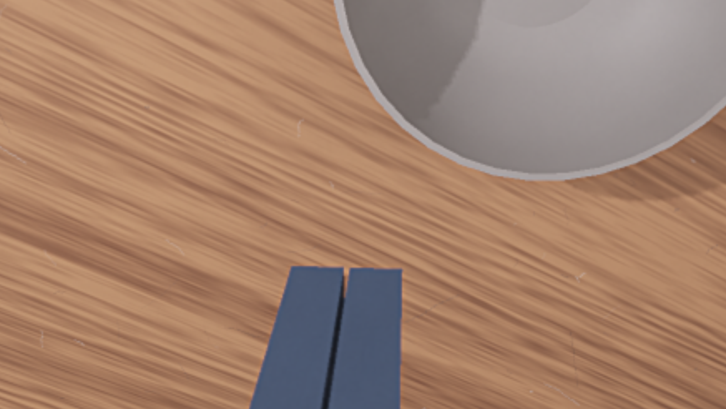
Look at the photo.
Q1. To have my jaws aim straight at the point at (525, 396), which way in my camera view: up or down?
a. down
b. up
A1. a.

Q2. I'm aiming for the point at (675, 268): left or right from here?
a. left
b. right
A2. b.

Q3. Side offset from my fingertips to the point at (525, 396)?
a. right: 3.3 inches
b. left: 3.3 inches
A3. a.

Q4. Would the gripper still be short of the point at (525, 396) after advancing 10 inches in the direction it points?
a. No
b. Yes
A4. a.

Q5. The point at (675, 268) — depth?
a. 20.7 inches
b. 7.7 inches
c. 4.7 inches
d. 12.6 inches
A5. d.

